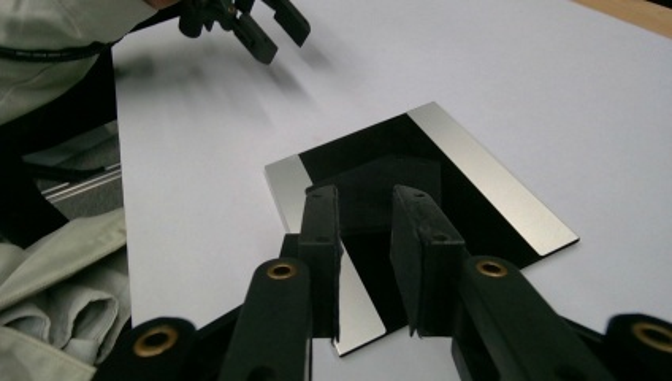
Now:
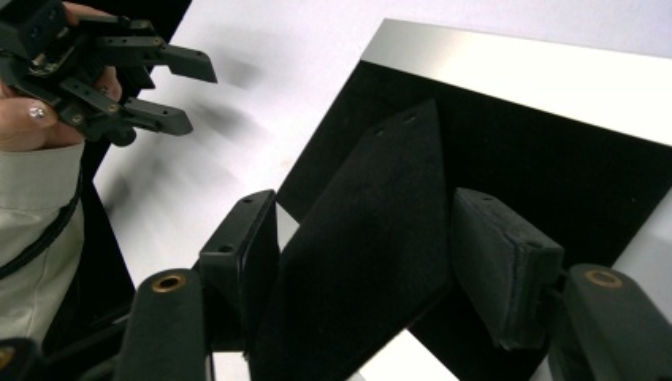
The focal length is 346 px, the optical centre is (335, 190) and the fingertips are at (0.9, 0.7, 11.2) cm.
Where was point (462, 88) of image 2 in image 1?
[457, 167]
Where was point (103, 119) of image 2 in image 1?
[217, 12]
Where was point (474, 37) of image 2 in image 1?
[476, 146]
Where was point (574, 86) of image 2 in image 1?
[511, 202]
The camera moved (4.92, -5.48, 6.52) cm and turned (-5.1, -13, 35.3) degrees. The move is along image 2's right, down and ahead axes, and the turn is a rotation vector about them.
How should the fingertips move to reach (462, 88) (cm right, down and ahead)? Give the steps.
Match in image 1: (457, 167)
Lens distortion: small
With the camera's turn undone = (457, 167) rotated by (5.1, 13, -35.3) degrees = (501, 33)
Disparity in y = 33 - 88 = -55 px
Pixels from centre = 33 - 190 = -157 px
Depth = (focal length * move down - pixels from centre * move ahead) / disparity = (346 * (-5.48) - (-157) * 6.52) / (-55) = (-1896.08 - (-1023.64)) / (-55) = -872.44 / (-55) = 15.9 cm
Right of the camera = (x - centre x) * depth / focal length = (462 - 335) * 15.9 / 346 = 5.8 cm
Down from the camera = (y - centre y) * depth / focal length = (88 - 190) * 15.9 / 346 = -4.7 cm
Offset = (right, down, depth) - fingertips = (5.8, -4.7, 15.9) - (0.9, 0.7, 11.2) = (4.9, -5.4, 4.7) cm
If I closed now, would that point be between the fingertips? no
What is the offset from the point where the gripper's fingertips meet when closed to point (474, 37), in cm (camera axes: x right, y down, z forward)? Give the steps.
Match in image 1: (476, 146)
Lens distortion: small
With the camera's turn undone = (476, 146) rotated by (5.1, 13, -35.3) degrees = (507, -1)
Disparity in y = -1 - 37 = -38 px
Pixels from centre = -1 - 190 = -191 px
Depth = (focal length * move down - pixels from centre * move ahead) / disparity = (346 * (-5.48) - (-191) * 6.52) / (-38) = (-1896.08 - (-1245.32)) / (-38) = -650.76 / (-38) = 17.1 cm
Right of the camera = (x - centre x) * depth / focal length = (474 - 335) * 17.1 / 346 = 6.9 cm
Down from the camera = (y - centre y) * depth / focal length = (37 - 190) * 17.1 / 346 = -7.6 cm
Offset = (right, down, depth) - fingertips = (6.9, -7.6, 17.1) - (0.9, 0.7, 11.2) = (6.0, -8.3, 5.9) cm
If I closed now, would that point be between the fingertips? no
